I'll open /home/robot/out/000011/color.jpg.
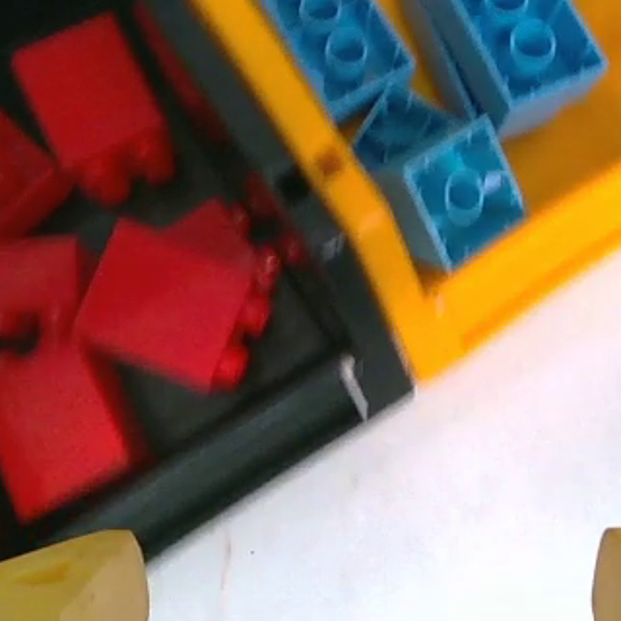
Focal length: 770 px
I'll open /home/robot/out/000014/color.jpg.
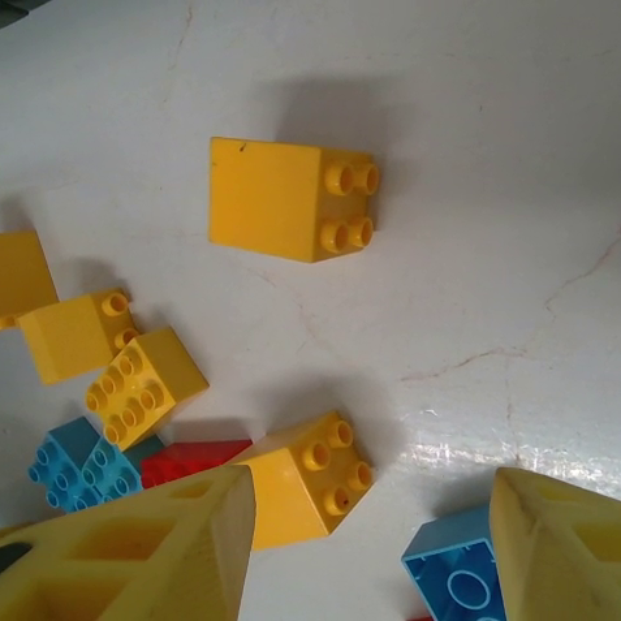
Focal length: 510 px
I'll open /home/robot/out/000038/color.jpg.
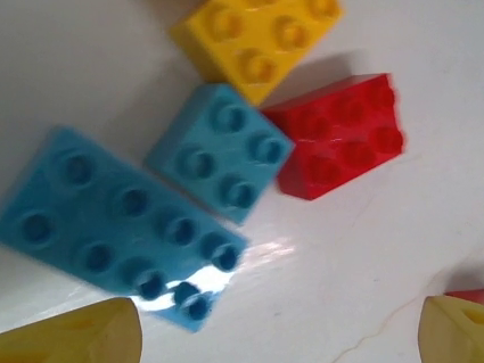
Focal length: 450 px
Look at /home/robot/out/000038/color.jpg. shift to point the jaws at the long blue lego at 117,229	left: 4.1 cm, up: 0.4 cm
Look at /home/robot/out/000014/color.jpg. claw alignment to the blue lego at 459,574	right: 2.7 cm, down: 7.0 cm
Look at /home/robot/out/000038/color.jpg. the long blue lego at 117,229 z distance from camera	11.5 cm
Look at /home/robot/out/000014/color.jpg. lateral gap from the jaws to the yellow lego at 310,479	left: 2.0 cm
